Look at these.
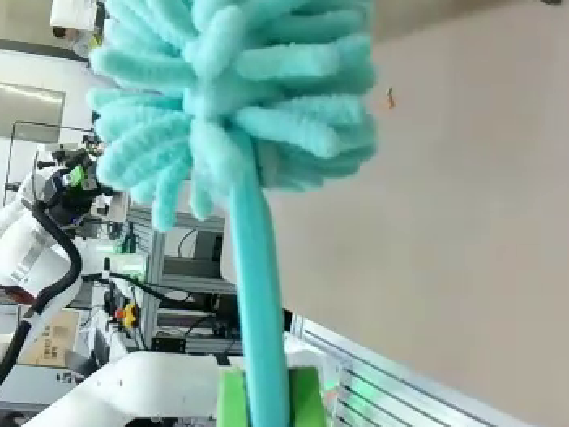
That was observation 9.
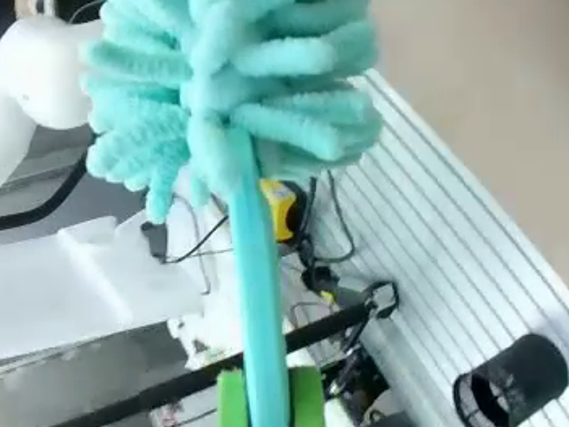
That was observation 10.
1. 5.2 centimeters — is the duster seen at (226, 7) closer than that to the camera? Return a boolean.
False
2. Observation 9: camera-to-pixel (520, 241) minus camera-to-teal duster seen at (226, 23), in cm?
~38.7 centimeters
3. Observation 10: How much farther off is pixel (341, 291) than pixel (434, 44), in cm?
~44.8 centimeters
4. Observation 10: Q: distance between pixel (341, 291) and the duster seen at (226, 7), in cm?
~75.5 centimeters
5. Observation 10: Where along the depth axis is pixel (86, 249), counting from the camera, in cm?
~102.8 centimeters
